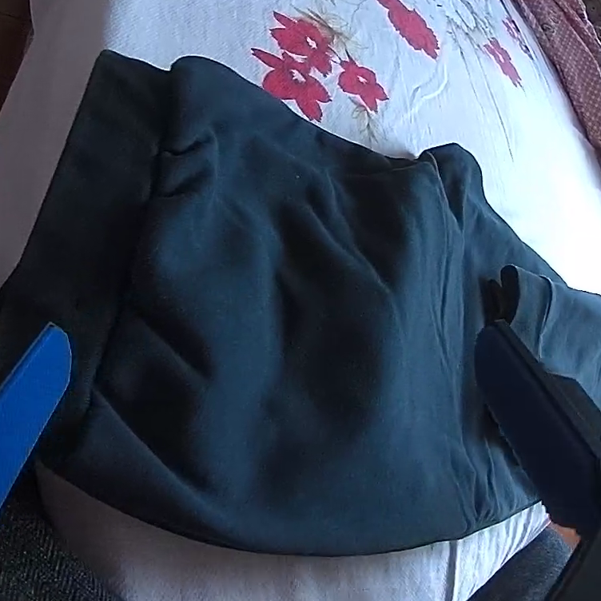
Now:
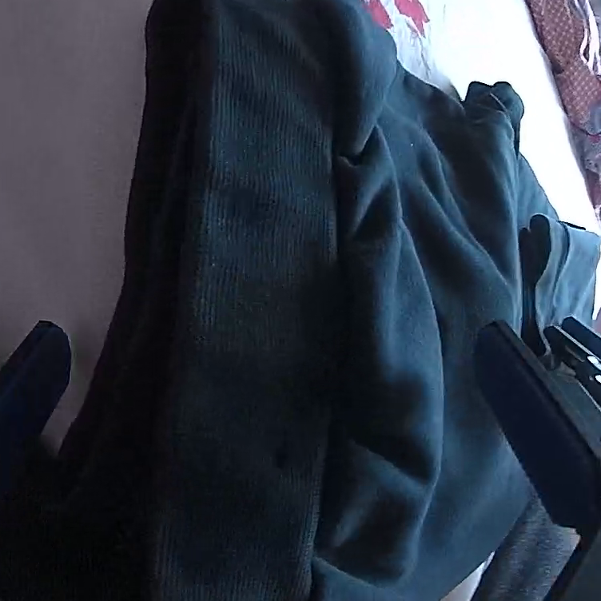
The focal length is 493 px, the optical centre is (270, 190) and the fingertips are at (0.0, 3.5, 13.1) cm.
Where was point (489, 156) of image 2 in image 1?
[398, 195]
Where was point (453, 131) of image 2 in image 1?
[366, 178]
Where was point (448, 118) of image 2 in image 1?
[365, 169]
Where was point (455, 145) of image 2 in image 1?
[365, 188]
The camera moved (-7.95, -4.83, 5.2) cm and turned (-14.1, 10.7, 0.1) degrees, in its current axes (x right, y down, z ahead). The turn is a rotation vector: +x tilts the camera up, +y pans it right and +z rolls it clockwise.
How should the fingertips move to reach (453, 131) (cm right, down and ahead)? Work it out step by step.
In image 1: (366, 178)
Lens distortion: small
Corrected for the turn = (366, 178) rotated by (14.1, -10.7, -0.1) degrees = (274, 54)
Disparity in x = 274 - 453 = -179 px
Pixels from centre = 274 - 270 = 4 px
Depth = (focal length × move right - pixels from centre × move ahead) / disparity = (493 × (-7.95) - 4 × 5.2) / (-179) = (-3919.35 - 20.8) / (-179) = -3940.15 / (-179) = 22.0 cm
Right of the camera ≈ 8.7 cm
Down from the camera ≈ -2.8 cm
From the fingertips = (right, down, depth) - fingertips = (8.7, -2.8, 22.0) - (0.0, 3.5, 13.1) = (8.7, -6.3, 8.9) cm
Would the fingertips close on that exact spot? no
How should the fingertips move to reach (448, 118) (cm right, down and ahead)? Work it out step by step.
In image 1: (365, 169)
Lens distortion: small
Corrected for the turn = (365, 169) rotated by (14.1, -10.7, -0.1) degrees = (273, 45)
Disparity in x = 273 - 448 = -175 px
Pixels from centre = 273 - 270 = 3 px
Depth = (focal length × move right - pixels from centre × move ahead) / disparity = (493 × (-7.95) - 3 × 5.2) / (-175) = (-3919.35 - 15.6) / (-175) = -3934.95 / (-175) = 22.5 cm
Right of the camera ≈ 8.6 cm
Down from the camera ≈ -3.5 cm
From the fingertips = (right, down, depth) - fingertips = (8.6, -3.5, 22.5) - (0.0, 3.5, 13.1) = (8.6, -7.0, 9.4) cm
Would the fingertips close on that exact spot? no
